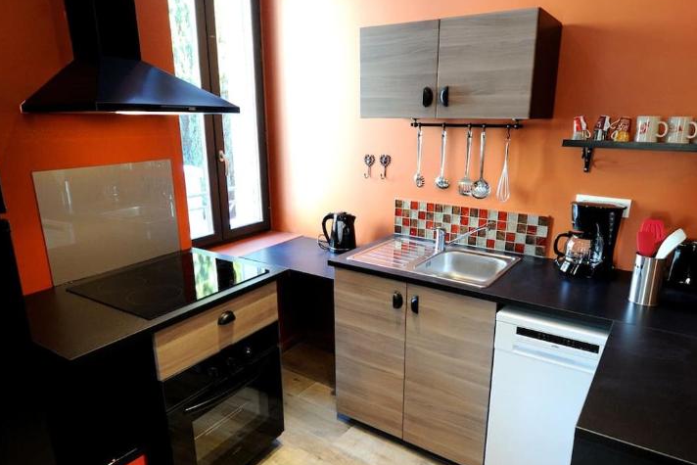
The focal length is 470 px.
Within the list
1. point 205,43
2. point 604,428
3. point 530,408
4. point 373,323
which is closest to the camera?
point 604,428

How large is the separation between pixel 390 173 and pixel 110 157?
1.54m

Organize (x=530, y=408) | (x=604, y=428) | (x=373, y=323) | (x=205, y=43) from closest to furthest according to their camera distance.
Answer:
(x=604, y=428) < (x=530, y=408) < (x=373, y=323) < (x=205, y=43)

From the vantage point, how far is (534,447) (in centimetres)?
191

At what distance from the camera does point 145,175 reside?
2163 millimetres

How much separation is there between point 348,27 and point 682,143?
5.78 feet

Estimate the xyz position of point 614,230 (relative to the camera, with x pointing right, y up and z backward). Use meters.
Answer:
(1.15, 0.01, -2.15)

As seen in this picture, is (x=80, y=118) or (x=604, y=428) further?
(x=80, y=118)

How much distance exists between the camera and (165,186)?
2.27 meters

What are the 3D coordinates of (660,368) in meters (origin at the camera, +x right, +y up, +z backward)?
(0.86, -0.38, -1.37)

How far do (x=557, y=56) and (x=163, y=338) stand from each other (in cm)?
206

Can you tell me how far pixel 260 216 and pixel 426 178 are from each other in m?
1.26

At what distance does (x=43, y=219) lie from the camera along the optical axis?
1784 millimetres

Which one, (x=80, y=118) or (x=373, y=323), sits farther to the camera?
(x=373, y=323)

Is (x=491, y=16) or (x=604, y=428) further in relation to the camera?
(x=491, y=16)

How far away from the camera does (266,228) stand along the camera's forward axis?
11.1 ft

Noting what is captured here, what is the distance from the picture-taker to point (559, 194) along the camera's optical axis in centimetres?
233

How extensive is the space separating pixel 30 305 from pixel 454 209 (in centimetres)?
206

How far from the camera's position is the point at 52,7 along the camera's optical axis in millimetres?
1745

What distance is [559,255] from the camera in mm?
2242

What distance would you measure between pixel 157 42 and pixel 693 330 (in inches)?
95.0

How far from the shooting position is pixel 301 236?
3245mm

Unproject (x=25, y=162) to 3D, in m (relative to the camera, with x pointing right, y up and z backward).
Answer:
(-1.25, 0.27, -1.72)
